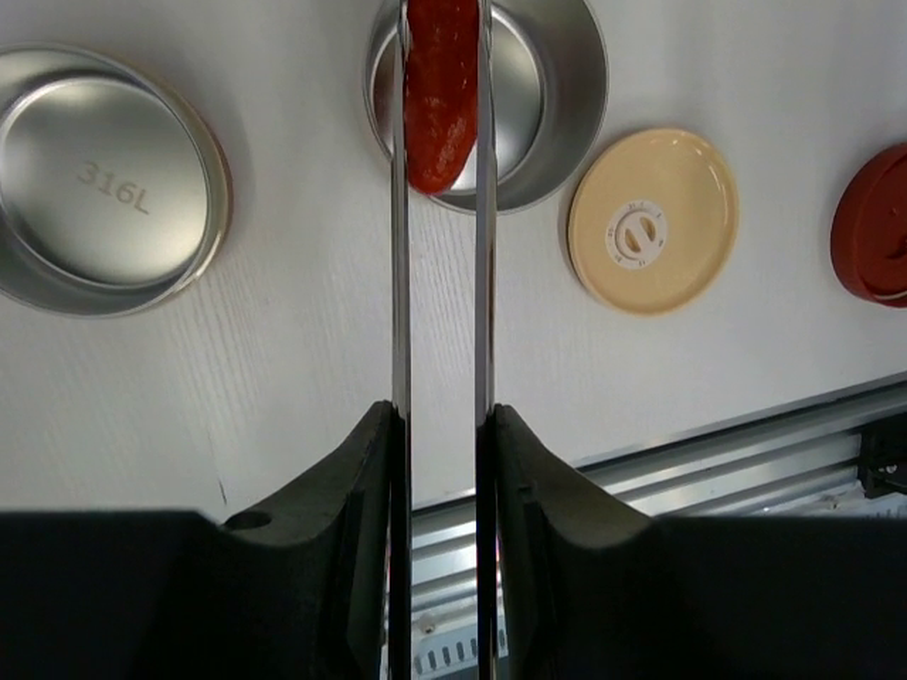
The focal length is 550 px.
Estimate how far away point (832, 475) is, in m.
0.458
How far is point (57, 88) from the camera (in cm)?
25.7
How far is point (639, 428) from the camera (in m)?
0.396
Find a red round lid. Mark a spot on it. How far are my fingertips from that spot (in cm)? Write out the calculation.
Where the fingertips would meet: at (448, 417), depth ≈ 14.9 cm
Red round lid: at (870, 218), depth ≈ 38.2 cm
Ahead = object depth - fingertip depth = 38.2 - 14.9 = 23.3 cm
Right of the fingertips ≈ 29.2 cm
Down from the fingertips ≈ -10.8 cm
Straight-line distance = sqrt(ahead^2 + right^2 + down^2) = sqrt(23.3^2 + 29.2^2 + (-10.8)^2) = 38.9 cm
